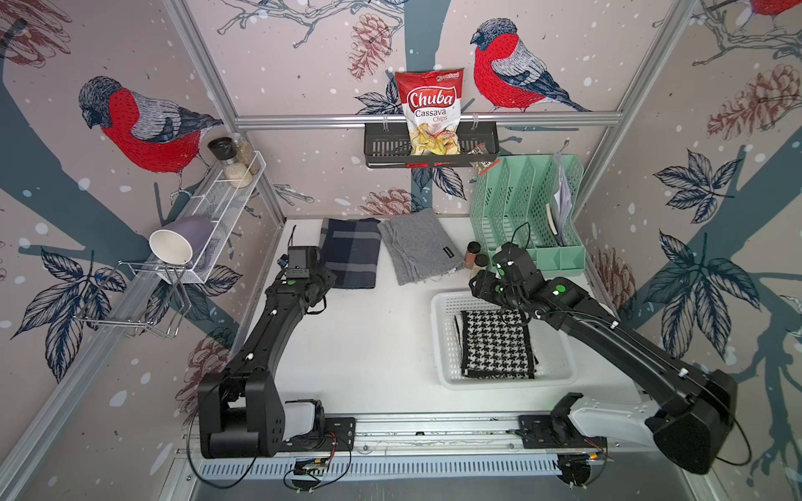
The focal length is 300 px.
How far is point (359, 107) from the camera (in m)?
0.960
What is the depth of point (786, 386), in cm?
56.0
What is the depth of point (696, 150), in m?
0.720
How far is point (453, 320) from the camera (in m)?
0.899
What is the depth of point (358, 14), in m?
0.772
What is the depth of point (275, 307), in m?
0.553
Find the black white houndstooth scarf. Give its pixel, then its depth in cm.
(496, 343), 83.2 cm
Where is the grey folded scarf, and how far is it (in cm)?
(418, 246), 108.8 cm
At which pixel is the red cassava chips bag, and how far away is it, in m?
(431, 99), 0.818 m
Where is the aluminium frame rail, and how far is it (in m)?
(361, 122), 0.927 m
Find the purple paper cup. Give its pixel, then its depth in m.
(176, 243), 0.619 m
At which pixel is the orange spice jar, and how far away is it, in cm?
(473, 248), 100.7 cm
